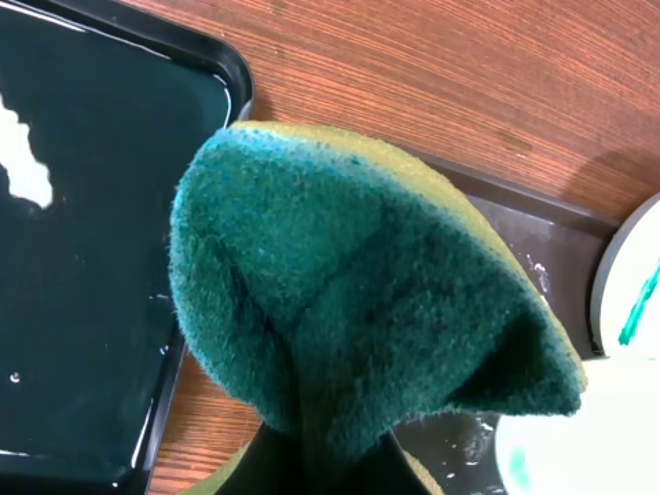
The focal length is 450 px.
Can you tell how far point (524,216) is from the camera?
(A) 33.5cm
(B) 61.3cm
(A)
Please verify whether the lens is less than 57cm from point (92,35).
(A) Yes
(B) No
(A)
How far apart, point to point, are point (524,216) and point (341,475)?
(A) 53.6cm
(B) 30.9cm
(B)
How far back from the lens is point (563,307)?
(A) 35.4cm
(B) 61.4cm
(A)
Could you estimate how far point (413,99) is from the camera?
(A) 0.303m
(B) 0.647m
(A)
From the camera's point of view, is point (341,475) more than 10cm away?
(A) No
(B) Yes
(A)
